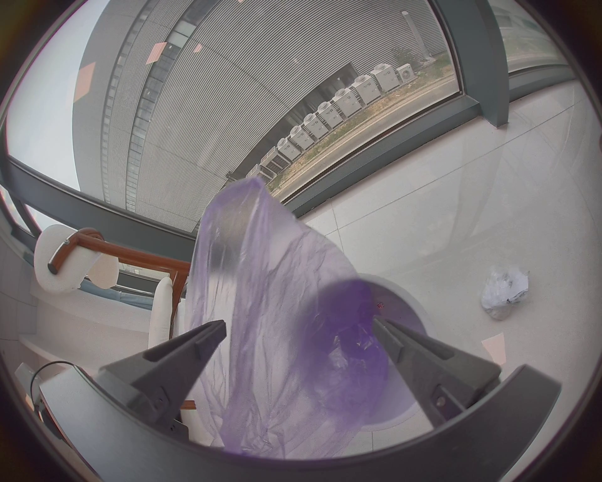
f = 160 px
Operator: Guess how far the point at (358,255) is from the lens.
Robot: about 47.1 cm
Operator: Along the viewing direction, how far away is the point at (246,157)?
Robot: about 51.6 cm
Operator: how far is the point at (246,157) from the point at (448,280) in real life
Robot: about 69.2 cm
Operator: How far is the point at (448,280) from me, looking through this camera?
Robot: about 29.0 cm
